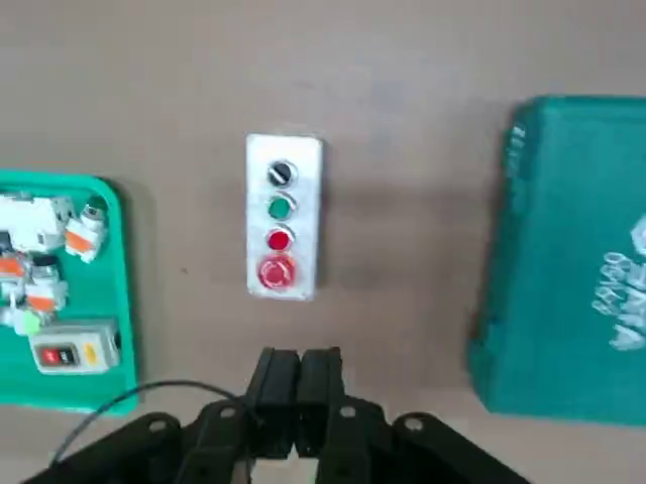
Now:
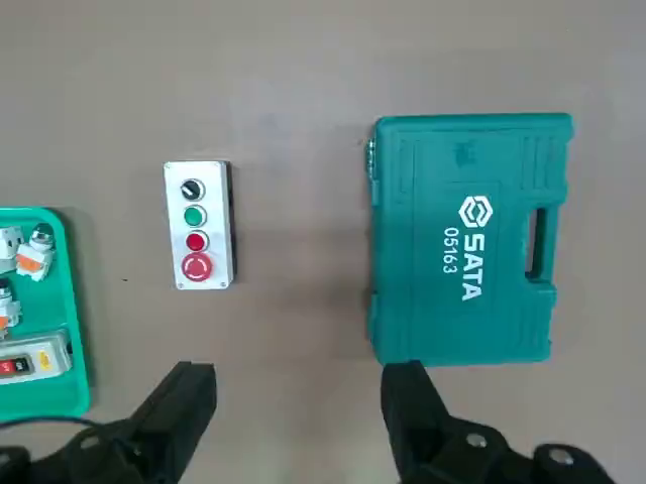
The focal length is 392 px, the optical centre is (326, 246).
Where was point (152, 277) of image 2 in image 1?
[216, 271]
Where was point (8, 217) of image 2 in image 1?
[58, 185]
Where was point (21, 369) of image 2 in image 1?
[66, 360]
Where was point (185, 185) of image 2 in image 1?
[273, 167]
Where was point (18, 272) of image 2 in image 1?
[67, 250]
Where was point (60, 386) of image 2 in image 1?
[105, 383]
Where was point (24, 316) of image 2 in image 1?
[71, 298]
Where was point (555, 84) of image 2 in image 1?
out of view
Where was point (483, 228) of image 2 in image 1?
out of view
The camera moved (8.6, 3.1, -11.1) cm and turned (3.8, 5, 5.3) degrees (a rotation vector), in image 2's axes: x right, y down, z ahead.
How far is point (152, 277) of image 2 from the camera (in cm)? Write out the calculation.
Same point in image 1: (216, 271)
Lens distortion: small
Without the rotation = (216, 271) rotated by (-3.8, -5, -5.3) degrees = (181, 310)
Shift in y = 310 − 277 = 33 px
Pixels from centre = 310 − 246 = 64 px
Depth = (focal length × move down − pixels from centre × move ahead) / shift = (392 × 3.1 − 64 × (-11.1)) / 33 = (1215.2 − (-710.4)) / 33 = 1925.6 / 33 = 58.4 cm
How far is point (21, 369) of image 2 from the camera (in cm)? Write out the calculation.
Same point in image 1: (66, 360)
Lens distortion: small
Without the rotation = (66, 360) rotated by (-3.8, -5, -5.3) degrees = (20, 425)
Shift in y = 425 − 369 = 56 px
Pixels from centre = 425 − 246 = 179 px
Depth = (focal length × move down − pixels from centre × move ahead) / shift = (392 × 3.1 − 179 × (-11.1)) / 56 = (1215.2 − (-1986.9)) / 56 = 3202.1 / 56 = 57.2 cm
